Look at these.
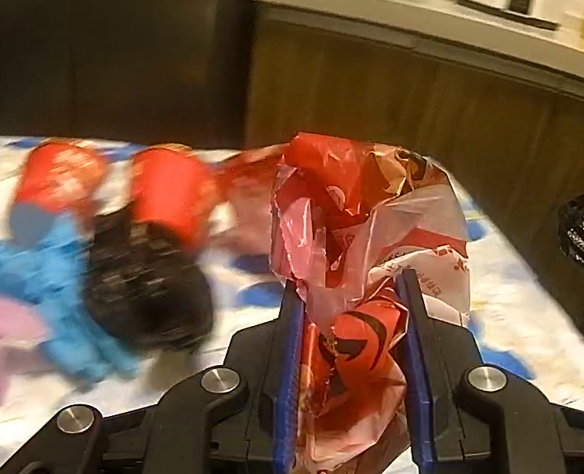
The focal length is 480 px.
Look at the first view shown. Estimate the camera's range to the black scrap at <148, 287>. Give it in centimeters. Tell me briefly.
Close to 25.7 cm.
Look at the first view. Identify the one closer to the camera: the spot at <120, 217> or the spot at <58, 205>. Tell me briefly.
the spot at <120, 217>
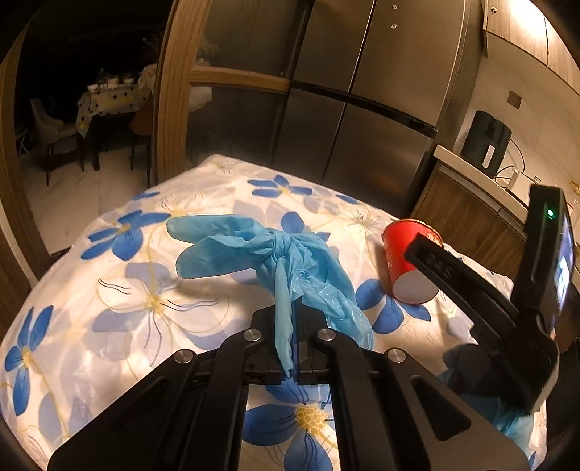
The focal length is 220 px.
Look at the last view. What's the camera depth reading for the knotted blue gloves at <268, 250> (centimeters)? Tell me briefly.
Somewhere near 11.9 cm.
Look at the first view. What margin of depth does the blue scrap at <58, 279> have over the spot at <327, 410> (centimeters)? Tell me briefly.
16.1 cm behind.
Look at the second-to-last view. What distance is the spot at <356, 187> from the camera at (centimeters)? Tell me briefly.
Estimated at 12.9 cm.
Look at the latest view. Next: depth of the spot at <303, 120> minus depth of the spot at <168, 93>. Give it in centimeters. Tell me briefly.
29.6 cm behind.
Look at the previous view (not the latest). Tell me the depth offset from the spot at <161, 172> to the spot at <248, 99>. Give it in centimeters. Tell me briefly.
About 66.0 cm further away.
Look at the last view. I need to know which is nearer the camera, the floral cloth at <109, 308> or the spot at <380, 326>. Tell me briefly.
Closer: the floral cloth at <109, 308>
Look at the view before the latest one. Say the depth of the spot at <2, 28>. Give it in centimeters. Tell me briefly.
97.8 cm from the camera.
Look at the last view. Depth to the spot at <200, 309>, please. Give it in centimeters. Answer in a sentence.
It's about 14.6 cm away.
